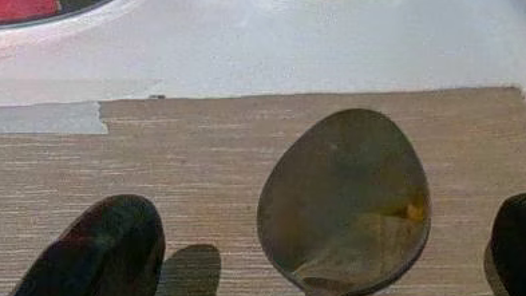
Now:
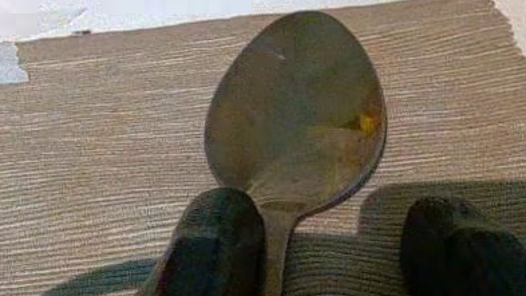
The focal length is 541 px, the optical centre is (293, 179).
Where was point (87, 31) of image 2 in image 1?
[162, 96]
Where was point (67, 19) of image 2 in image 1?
[145, 87]
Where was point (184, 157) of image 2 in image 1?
[245, 207]
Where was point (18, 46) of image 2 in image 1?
[100, 104]
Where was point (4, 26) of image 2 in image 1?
[89, 88]
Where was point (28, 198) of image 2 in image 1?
hidden
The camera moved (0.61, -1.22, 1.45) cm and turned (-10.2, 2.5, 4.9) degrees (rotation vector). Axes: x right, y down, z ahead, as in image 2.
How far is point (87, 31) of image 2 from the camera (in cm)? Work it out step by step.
Match in image 1: (162, 96)
Lens distortion: small
Corrected for the turn = (162, 96) rotated by (10.2, -2.5, -4.9) degrees = (119, 5)
Parallax in x = 119 - 87 = 32 px
Pixels from centre = 119 - 293 = -174 px
Depth = (focal length * move right - pixels from centre * move ahead) / parallax = (541 * 0.61 - (-174) * 1.45) / 32 = (330.01 - (-252.3)) / 32 = 582.31 / 32 = 18.2 cm
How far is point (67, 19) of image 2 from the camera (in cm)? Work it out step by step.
Match in image 1: (145, 87)
Lens distortion: small
Corrected for the turn = (145, 87) rotated by (10.2, -2.5, -4.9) degrees = (100, -3)
Parallax in x = 100 - 67 = 33 px
Pixels from centre = 100 - 293 = -193 px
Depth = (focal length * move right - pixels from centre * move ahead) / parallax = (541 * 0.61 - (-193) * 1.45) / 33 = (330.01 - (-279.85)) / 33 = 609.86 / 33 = 18.5 cm
